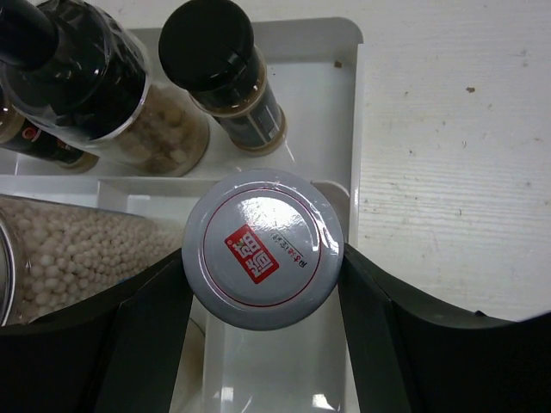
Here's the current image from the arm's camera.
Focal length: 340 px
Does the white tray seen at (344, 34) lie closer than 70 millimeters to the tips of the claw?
no
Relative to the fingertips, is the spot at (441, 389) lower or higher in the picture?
lower
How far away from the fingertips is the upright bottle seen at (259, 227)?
~30 millimeters
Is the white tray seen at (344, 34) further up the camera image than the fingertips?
yes
